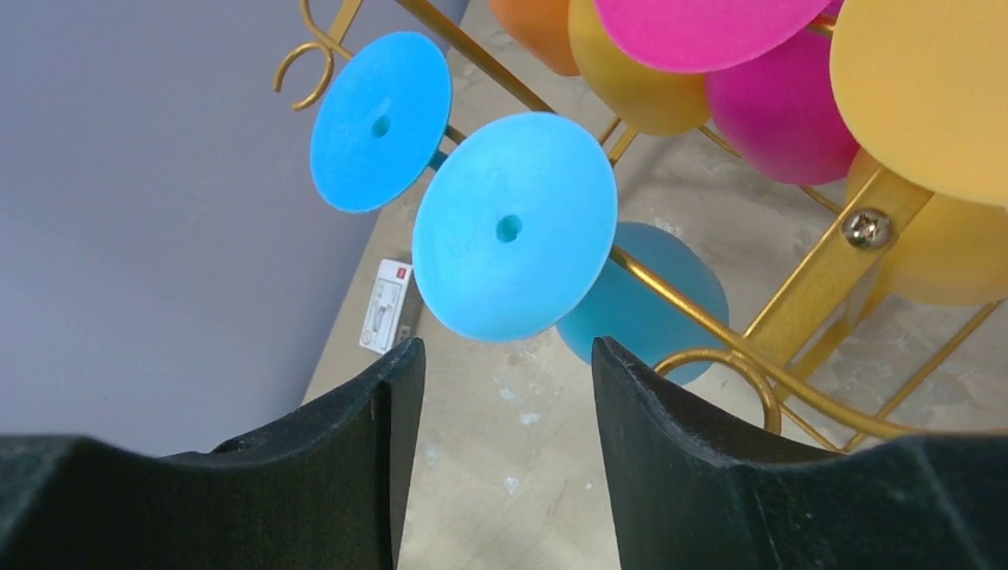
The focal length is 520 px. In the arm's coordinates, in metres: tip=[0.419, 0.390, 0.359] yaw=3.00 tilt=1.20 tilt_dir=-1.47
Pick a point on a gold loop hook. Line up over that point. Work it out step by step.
Gold loop hook: pixel (712, 355)
Spot straight below the gripper: (512, 346)
Offset right in the picture ≈ 0.053 m
Offset up in the picture ≈ -0.006 m
Picture right, in the arm's axes = (cos(yaw), sin(yaw)) = (cos(3.00), sin(3.00)) = (-0.990, 0.141)
Picture up, in the arm's axes = (-sin(yaw), cos(yaw)) = (-0.141, -0.990)
Move = offset right × picture right + offset up × picture up = 0.053 × (-0.990, 0.141) + (-0.006) × (-0.141, -0.990) = (-0.052, 0.013) m
Target = tip + move = (0.419, 0.390) + (-0.052, 0.013) = (0.367, 0.403) m
Length of the move = √((-0.052)² + 0.013²) = 0.054 m
Already lined up (within 0.02 m)? 0.054 ≥ 0.02, so no
